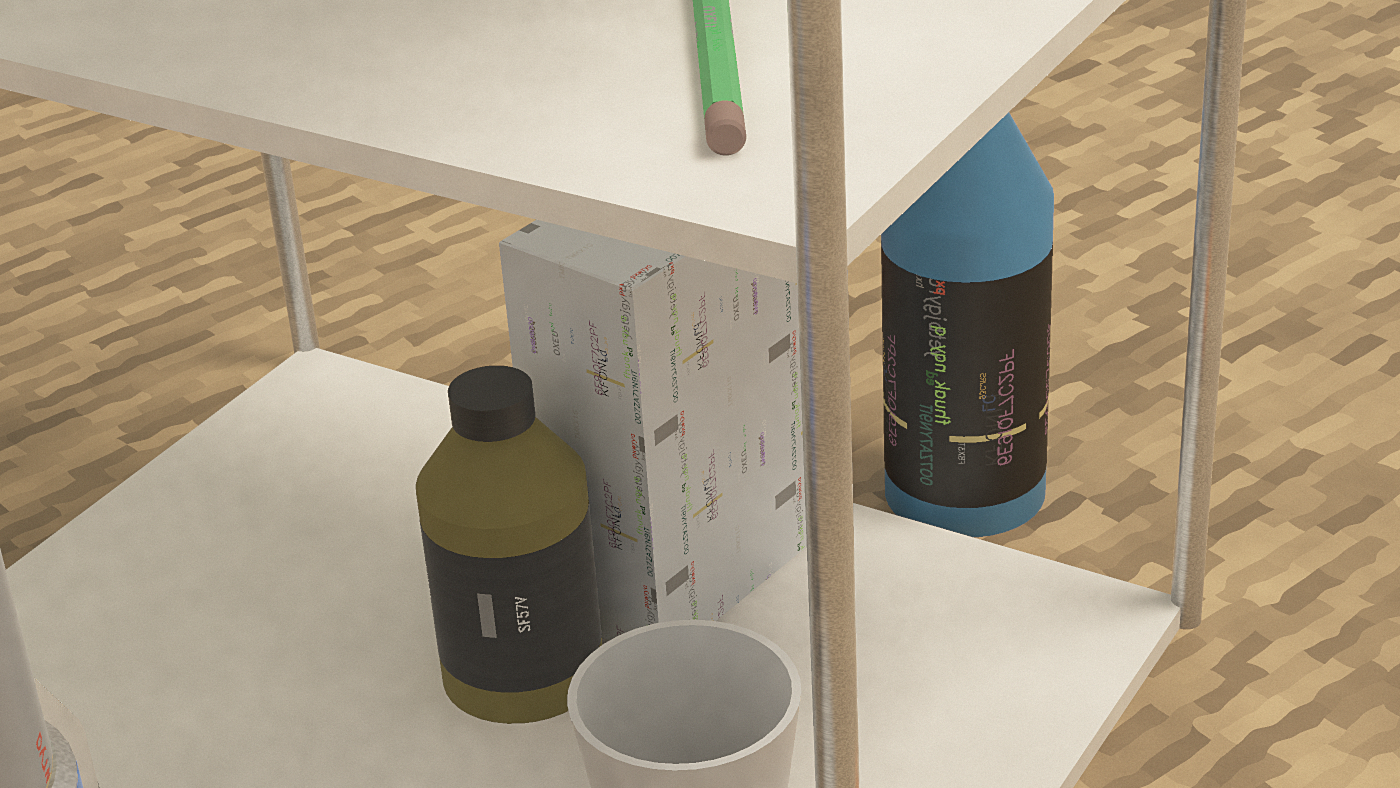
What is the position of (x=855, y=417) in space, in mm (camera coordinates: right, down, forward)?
(69, 10, 1075)

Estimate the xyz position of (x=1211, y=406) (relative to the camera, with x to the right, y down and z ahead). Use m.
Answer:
(0.187, 0.005, 0.881)

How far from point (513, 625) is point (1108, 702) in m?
0.220

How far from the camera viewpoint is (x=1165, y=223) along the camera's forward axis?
120.9 cm

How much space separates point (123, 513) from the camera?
102.3 cm

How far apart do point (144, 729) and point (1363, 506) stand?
1.635 feet

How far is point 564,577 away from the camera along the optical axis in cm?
86.8

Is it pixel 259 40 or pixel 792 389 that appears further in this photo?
pixel 792 389

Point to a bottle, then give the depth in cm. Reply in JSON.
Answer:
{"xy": [970, 342], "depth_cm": 94.3}

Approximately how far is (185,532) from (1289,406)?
0.482 meters

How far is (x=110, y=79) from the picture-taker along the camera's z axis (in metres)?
0.682

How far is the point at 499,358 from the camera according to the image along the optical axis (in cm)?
113.4

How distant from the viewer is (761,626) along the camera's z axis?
36.80 inches

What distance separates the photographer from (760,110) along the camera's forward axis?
643 mm

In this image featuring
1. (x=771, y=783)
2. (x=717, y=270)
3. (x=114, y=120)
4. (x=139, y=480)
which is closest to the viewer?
(x=771, y=783)

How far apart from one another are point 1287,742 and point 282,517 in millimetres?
420

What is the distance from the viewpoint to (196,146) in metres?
1.343

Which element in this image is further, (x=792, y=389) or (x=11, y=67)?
(x=792, y=389)
